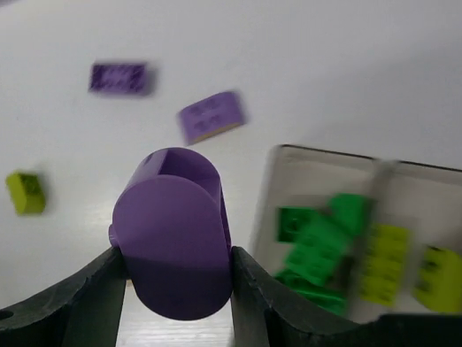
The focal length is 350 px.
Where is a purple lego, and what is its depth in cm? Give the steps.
Location: (217, 114)
Endpoints: (182, 127), (239, 105)
Size in pixels = √((239 - 182)² + (127 - 105)²) = 61 px
Physical size ≈ 5.8 cm
Depth = focal length · physical size / size in pixels = 350 · 5.8 / 61 = 33.3 cm
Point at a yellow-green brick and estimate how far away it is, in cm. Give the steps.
Location: (25, 188)
Endpoints: (19, 171), (33, 213)
Size in pixels = √((33 - 19)² + (213 - 171)²) = 44 px
Physical size ≈ 4.7 cm
Depth = focal length · physical size / size in pixels = 350 · 4.7 / 44 = 37.4 cm
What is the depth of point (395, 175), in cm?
28.5
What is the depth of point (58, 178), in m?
0.388
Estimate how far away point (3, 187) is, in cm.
41.2
